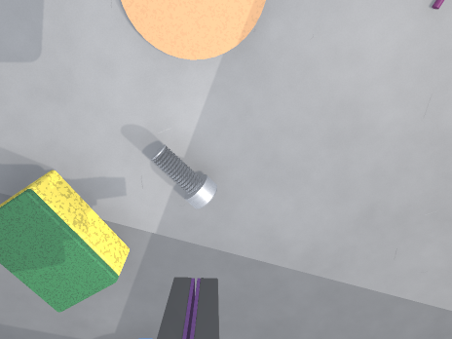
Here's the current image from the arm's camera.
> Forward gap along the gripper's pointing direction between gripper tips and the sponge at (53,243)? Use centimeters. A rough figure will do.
7
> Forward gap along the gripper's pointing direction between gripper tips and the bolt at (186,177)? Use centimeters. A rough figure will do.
9
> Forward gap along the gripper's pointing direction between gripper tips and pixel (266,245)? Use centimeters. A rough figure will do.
12
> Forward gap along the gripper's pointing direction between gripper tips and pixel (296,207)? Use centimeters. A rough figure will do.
12
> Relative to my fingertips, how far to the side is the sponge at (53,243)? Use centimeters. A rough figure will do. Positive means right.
-11
